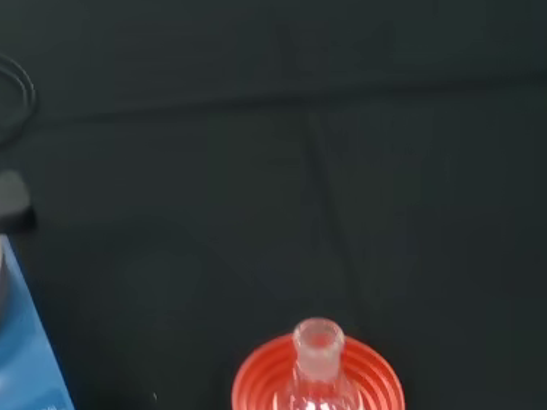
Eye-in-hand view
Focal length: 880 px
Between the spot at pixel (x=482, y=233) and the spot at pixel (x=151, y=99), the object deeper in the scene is the spot at pixel (x=151, y=99).
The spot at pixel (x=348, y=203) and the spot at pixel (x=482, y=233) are 0.098 m apart.
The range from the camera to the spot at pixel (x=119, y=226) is 0.657 m.
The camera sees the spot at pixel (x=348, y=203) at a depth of 0.679 m.
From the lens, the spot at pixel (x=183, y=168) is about 0.706 m away.
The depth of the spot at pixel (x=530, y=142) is 0.730 m.
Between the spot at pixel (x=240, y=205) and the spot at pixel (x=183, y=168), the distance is 0.062 m.
